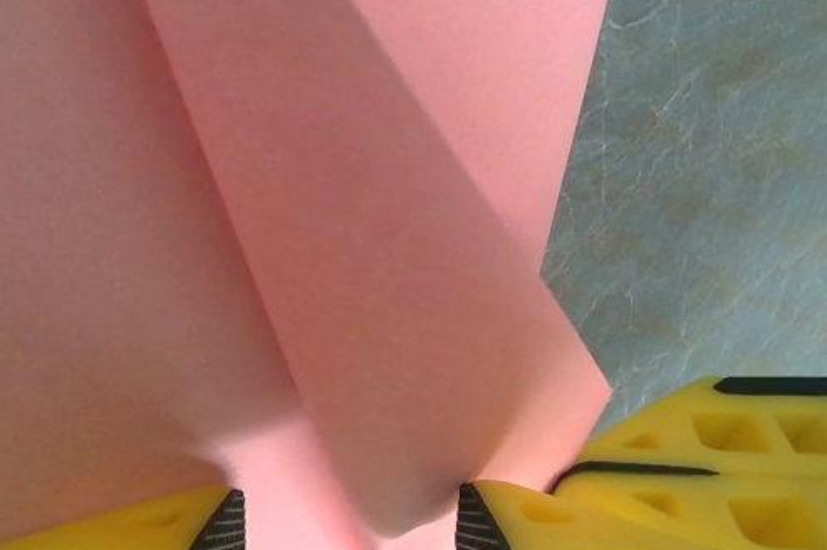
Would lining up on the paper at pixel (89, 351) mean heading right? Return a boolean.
False
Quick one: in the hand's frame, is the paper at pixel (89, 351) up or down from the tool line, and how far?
Up by 3.3cm.
